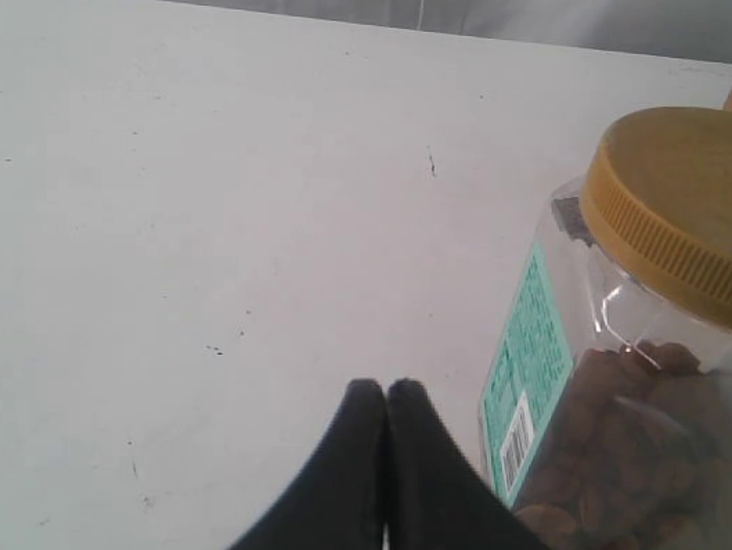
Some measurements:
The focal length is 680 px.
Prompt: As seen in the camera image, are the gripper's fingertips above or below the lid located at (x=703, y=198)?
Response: The gripper's fingertips appear below the lid located at (x=703, y=198) in the camera image.

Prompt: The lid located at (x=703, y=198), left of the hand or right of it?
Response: The lid located at (x=703, y=198) is positioned to the gripper's right.

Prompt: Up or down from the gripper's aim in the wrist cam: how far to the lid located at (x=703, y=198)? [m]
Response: The gripper's vertical error to the lid located at (x=703, y=198), expressed in its own frame, is 0.02 m up.

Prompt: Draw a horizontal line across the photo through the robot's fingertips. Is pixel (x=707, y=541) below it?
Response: Yes.

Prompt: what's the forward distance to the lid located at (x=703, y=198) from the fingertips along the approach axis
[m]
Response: The approach depth from the fingertips to the lid located at (x=703, y=198) is about 0.07 m.

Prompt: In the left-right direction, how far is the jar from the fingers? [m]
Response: The lateral shift required before the jaws line up with the jar is 0.07 m to the right.

